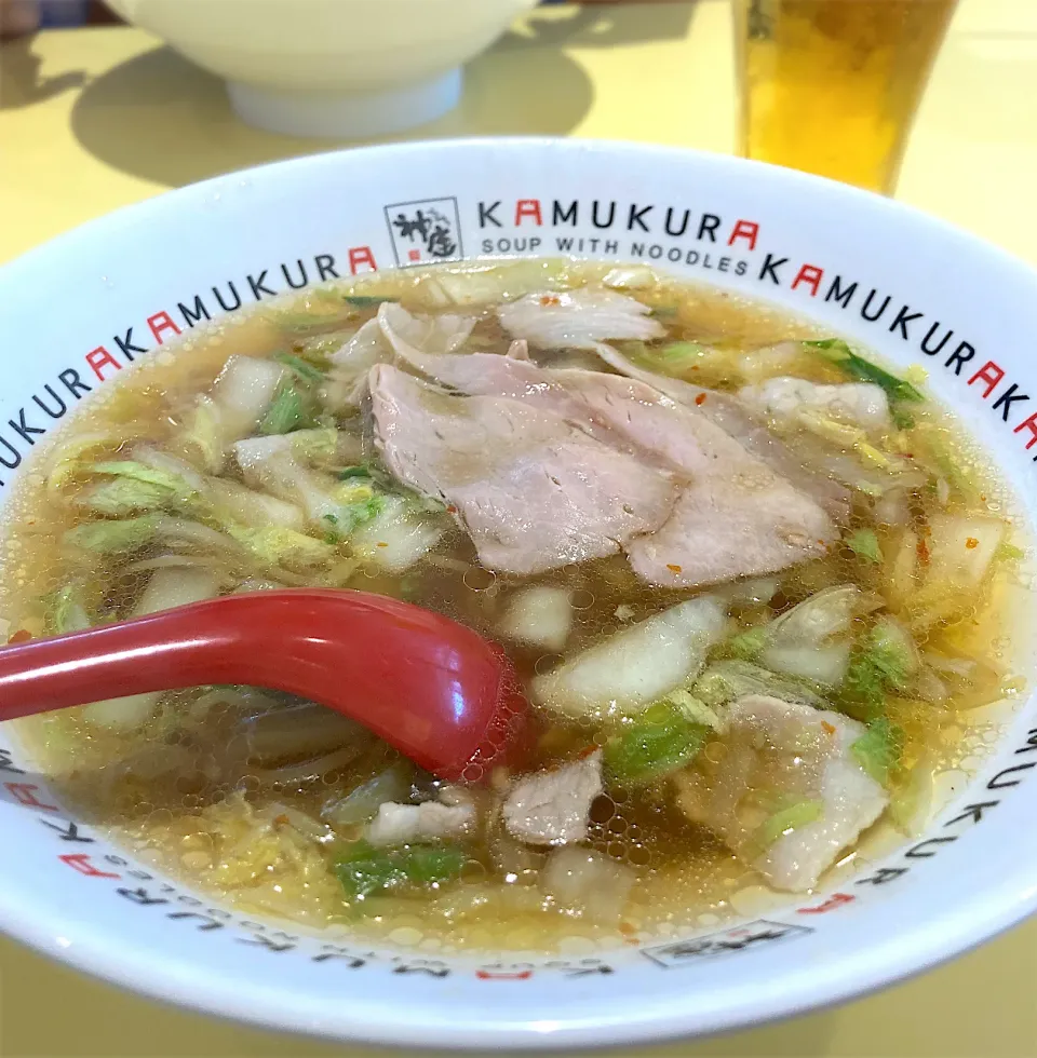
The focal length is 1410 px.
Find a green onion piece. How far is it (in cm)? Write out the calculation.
Pixel: (396, 867)
Opposite edges: (335, 872), (467, 858)
Span in the image = sqrt((467 - 335)**2 + (872 - 858)**2) = 133 px
Real span ~ 2.4 cm
Depth = focal length * real span / span in the image = 1410 * 2.4 / 133 = 25.4 cm
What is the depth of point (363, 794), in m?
0.27
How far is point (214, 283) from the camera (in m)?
0.38
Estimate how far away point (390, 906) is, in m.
0.25
